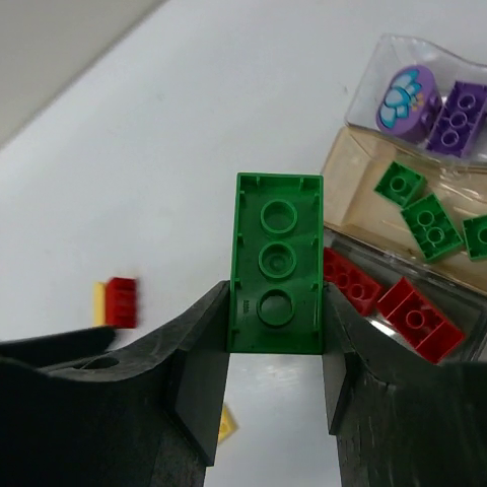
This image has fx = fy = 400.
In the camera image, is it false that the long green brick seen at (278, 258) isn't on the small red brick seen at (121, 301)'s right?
yes
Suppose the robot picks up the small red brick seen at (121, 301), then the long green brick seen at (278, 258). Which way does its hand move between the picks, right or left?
right
